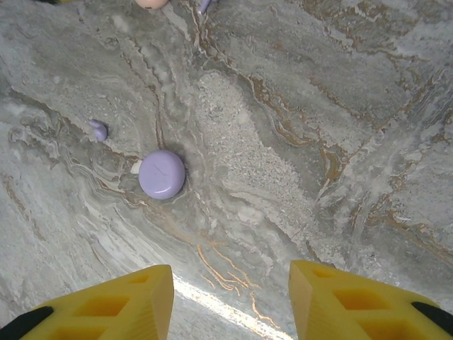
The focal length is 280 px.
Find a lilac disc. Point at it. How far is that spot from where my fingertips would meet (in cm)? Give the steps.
Where the fingertips would meet: at (230, 275), depth: about 9.3 cm
Lilac disc: at (161, 171), depth: about 27.0 cm
Ahead = object depth - fingertip depth = 27.0 - 9.3 = 17.7 cm
Right of the fingertips: about -6.6 cm
Down from the fingertips: about -3.4 cm
Straight-line distance = sqrt(ahead^2 + right^2 + down^2) = sqrt(17.7^2 + (-6.6)^2 + (-3.4)^2) = 19.2 cm
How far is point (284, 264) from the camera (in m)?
0.24
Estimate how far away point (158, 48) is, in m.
0.31
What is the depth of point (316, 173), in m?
0.24
